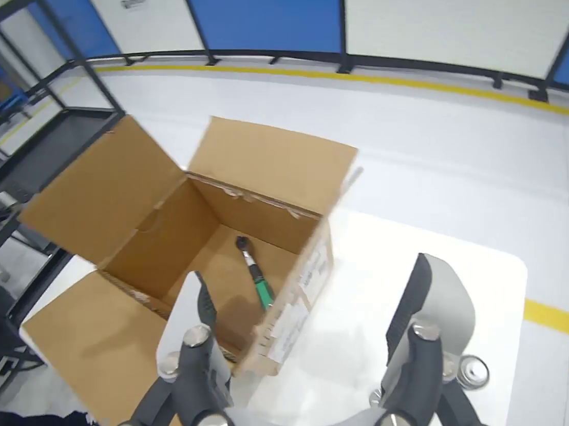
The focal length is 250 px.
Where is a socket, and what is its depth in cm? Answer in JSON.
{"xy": [472, 371], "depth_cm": 29.4}
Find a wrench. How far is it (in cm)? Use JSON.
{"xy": [254, 276], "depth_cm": 48.9}
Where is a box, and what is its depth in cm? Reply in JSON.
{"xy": [123, 187], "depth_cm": 39.5}
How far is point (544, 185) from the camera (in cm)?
125.4
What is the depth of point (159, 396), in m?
0.081
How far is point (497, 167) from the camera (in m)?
1.351
